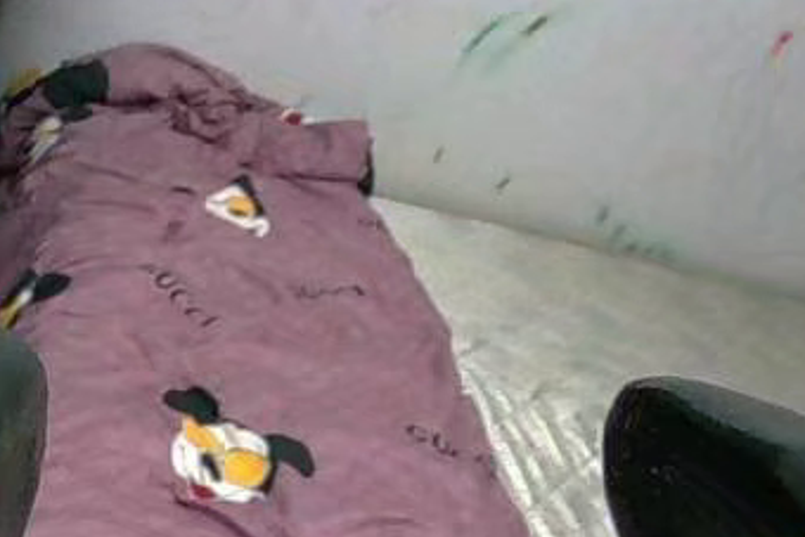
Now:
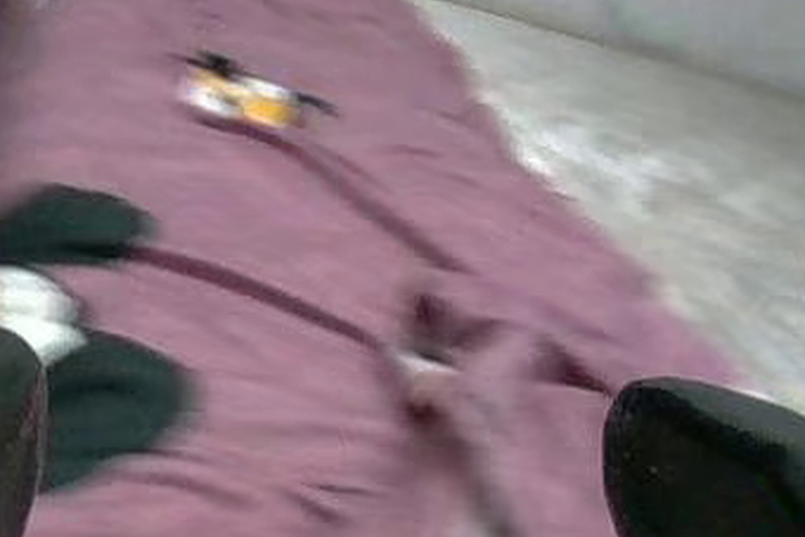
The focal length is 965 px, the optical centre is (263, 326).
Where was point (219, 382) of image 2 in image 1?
out of view
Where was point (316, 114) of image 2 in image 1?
[295, 477]
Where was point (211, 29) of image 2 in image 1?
[198, 343]
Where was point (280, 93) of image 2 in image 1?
[261, 445]
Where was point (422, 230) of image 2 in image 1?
out of view
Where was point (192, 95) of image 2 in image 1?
[174, 458]
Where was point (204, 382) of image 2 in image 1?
out of view
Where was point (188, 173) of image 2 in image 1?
out of view
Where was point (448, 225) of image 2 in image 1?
out of view
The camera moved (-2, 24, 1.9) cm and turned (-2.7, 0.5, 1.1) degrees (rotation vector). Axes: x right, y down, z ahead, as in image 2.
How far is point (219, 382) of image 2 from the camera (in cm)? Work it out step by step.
Match in image 1: out of view, so can't triangulate
Depth by eye ≈ 39.6 cm
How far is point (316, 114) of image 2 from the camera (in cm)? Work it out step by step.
Match in image 1: (295, 477)
Lens distortion: small
With the camera's turn undone = (295, 477) rotated by (2.7, -0.5, -1.1) degrees = (289, 430)
Shift in y = 430 - 114 = 316 px
Pixels from centre = 430 - 326 = 104 px
Depth = (focal length · move down - pixels from centre · move ahead) / shift = (965 · 24 - 104 · 1.9) / 316 = (23160 - 197.6) / 316 = 22962.4 / 316 = 72.7 cm
